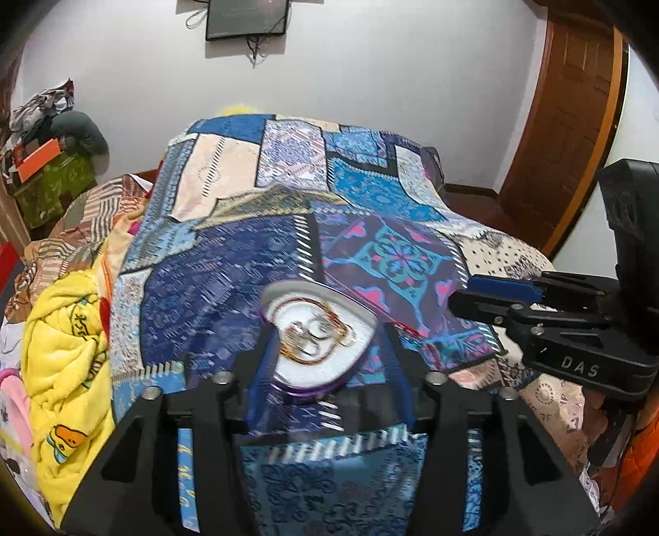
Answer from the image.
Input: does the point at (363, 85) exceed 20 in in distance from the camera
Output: yes
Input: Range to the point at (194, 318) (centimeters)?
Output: 20.3 cm
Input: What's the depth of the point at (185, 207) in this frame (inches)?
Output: 15.8 in
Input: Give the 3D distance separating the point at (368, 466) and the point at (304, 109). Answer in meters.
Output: 1.490 m
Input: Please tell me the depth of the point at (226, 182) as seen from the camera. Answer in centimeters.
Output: 49.1 cm
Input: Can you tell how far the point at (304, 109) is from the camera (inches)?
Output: 48.0 in
